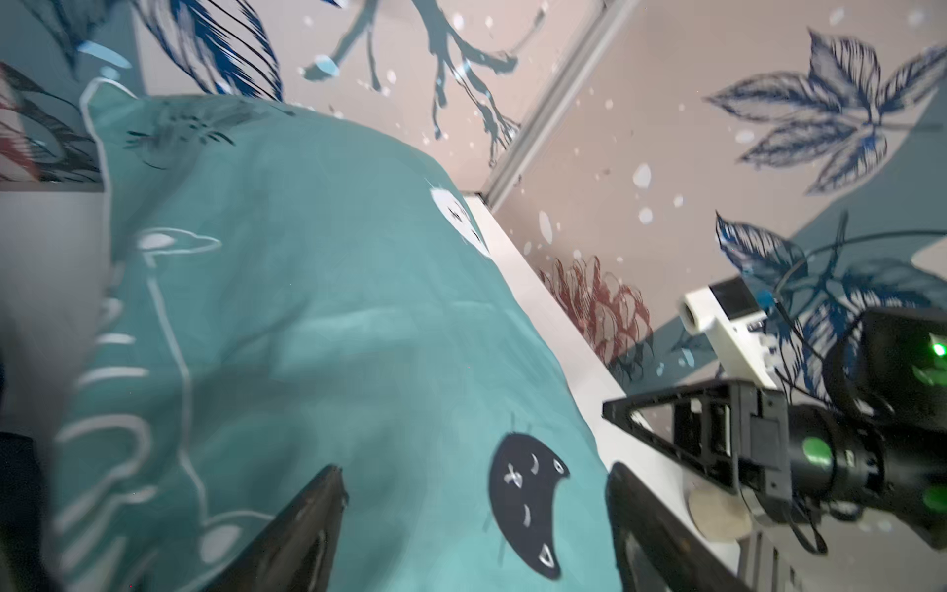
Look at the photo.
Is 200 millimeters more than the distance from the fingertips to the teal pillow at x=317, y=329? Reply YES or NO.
YES

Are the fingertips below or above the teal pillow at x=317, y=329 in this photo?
below

